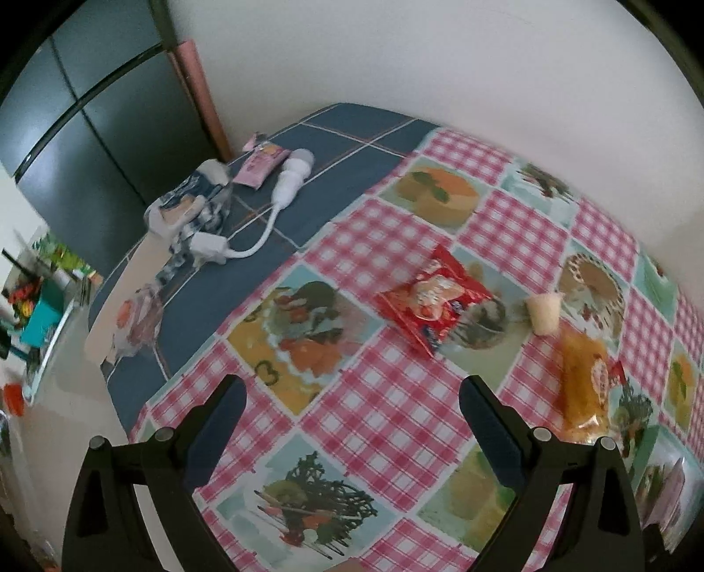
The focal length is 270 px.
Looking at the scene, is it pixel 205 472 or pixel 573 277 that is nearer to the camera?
pixel 205 472

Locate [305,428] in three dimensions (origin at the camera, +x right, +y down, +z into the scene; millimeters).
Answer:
(-39, 108, 214)

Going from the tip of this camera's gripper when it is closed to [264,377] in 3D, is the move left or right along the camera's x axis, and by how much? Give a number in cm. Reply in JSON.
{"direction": "left", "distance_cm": 8.1}

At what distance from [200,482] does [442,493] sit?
0.194 m

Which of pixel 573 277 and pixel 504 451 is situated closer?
pixel 504 451

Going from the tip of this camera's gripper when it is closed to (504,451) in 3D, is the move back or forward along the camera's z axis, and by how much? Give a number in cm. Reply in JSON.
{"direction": "back", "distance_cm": 6.3}

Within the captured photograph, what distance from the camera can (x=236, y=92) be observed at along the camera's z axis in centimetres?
76.5

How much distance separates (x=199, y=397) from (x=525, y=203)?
1.513 ft

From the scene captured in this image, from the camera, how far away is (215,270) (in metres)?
0.310

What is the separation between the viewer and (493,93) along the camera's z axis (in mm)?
297

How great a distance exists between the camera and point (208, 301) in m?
0.289

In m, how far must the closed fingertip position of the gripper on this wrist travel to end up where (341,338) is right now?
0.119

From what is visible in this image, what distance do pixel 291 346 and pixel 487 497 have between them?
22.9cm

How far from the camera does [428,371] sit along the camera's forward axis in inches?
8.84

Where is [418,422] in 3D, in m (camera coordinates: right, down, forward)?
(0.056, 0.100, 0.206)

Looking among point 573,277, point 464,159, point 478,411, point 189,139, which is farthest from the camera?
point 189,139

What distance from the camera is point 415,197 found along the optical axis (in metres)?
0.325

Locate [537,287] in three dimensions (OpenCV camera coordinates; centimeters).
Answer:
(20.5, -1.7, 24.6)

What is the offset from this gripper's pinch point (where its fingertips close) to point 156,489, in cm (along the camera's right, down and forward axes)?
(-4.8, 1.2, -8.9)

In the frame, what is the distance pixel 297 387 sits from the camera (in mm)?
232

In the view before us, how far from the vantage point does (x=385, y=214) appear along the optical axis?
0.316 meters

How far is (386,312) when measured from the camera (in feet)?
0.799

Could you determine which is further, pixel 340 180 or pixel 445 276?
pixel 340 180

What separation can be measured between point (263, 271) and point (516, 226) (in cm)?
31.4

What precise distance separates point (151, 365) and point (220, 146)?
133.8 cm

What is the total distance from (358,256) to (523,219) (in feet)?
0.728

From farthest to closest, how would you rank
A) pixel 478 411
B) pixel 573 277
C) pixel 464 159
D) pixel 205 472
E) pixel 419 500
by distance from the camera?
pixel 464 159, pixel 573 277, pixel 419 500, pixel 478 411, pixel 205 472
